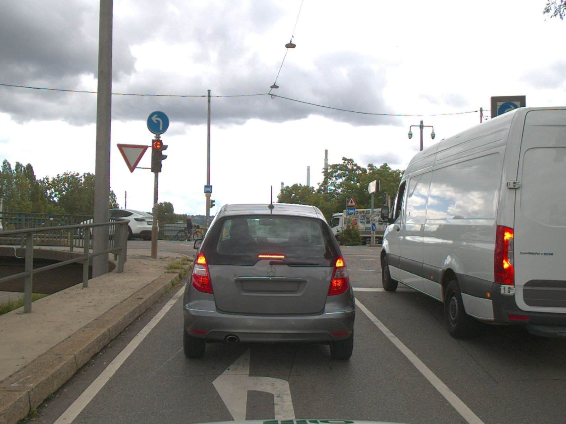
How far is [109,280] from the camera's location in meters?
10.5

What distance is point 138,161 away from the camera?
50.5 ft

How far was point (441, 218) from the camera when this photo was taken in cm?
802

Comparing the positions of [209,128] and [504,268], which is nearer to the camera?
[504,268]

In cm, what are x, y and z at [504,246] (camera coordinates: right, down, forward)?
(227, 34, 586)

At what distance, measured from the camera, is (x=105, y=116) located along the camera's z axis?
1186 centimetres

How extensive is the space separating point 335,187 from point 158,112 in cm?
6117

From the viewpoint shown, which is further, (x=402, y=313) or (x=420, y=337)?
(x=402, y=313)

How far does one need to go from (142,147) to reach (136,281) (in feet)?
19.4

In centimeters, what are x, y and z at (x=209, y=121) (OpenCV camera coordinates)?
(-606, -709, 4675)

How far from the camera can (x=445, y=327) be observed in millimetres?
7755

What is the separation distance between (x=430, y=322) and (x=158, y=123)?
1008cm

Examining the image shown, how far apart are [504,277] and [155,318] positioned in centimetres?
452

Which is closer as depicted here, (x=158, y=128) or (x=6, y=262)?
(x=158, y=128)

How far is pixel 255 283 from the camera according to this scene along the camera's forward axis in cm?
542

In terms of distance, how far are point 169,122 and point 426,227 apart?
358 inches

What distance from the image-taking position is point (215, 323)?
5360 mm

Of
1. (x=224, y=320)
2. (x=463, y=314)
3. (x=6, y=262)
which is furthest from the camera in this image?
(x=6, y=262)

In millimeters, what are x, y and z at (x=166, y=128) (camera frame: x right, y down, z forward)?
(-3198, -2198, 15661)

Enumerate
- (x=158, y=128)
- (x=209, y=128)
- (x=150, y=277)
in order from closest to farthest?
(x=150, y=277) → (x=158, y=128) → (x=209, y=128)

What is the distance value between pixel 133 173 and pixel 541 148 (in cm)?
1195

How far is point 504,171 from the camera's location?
612 cm

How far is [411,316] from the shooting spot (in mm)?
8547
